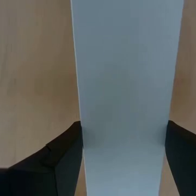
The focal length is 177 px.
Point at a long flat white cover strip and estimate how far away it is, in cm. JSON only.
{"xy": [126, 81], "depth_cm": 8.7}
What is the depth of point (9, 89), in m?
0.133
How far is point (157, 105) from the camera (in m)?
0.092
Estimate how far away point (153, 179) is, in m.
0.110
